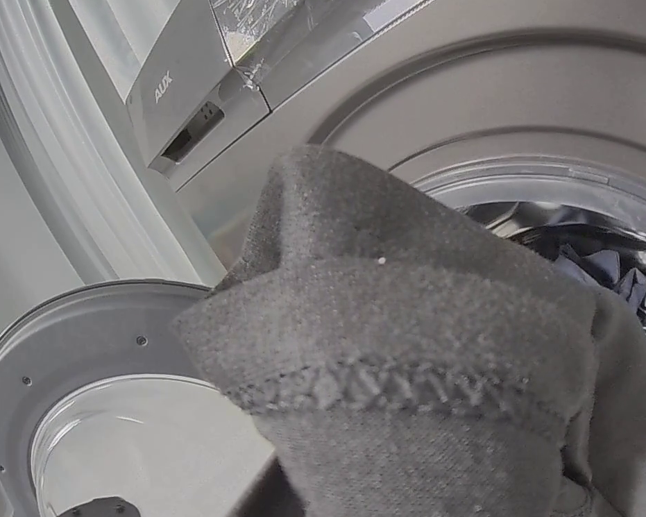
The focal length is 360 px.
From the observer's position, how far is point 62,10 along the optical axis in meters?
1.056

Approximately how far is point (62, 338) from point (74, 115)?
5.171ft

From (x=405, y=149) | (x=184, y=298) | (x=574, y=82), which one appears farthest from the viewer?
(x=184, y=298)

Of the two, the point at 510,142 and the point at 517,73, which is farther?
the point at 510,142

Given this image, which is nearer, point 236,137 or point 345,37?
point 345,37

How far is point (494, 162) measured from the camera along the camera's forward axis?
0.599 ft

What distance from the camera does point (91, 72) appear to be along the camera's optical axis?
1175mm

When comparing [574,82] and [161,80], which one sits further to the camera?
[161,80]

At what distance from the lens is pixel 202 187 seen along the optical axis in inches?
13.82

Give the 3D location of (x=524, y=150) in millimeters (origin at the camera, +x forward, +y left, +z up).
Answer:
(171, -109, 57)

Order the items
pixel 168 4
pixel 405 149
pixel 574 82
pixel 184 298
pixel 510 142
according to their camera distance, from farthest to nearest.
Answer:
1. pixel 168 4
2. pixel 184 298
3. pixel 405 149
4. pixel 510 142
5. pixel 574 82

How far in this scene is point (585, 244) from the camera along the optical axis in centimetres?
44.1

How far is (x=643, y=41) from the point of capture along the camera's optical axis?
0.100 meters

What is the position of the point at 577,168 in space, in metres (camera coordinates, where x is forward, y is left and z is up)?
(0.153, -0.130, 0.043)

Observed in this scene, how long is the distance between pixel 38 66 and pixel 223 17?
190.1cm

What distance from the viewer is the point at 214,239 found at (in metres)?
0.403

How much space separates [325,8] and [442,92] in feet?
0.264

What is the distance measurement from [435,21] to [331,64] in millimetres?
68

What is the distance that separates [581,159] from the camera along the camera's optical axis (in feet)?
0.505

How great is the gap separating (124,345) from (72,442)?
0.411 feet

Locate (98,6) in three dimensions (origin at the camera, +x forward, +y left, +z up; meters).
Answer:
(0.991, 0.841, 0.877)

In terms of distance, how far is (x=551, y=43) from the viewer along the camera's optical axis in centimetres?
12.6

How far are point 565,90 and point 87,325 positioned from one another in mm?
399
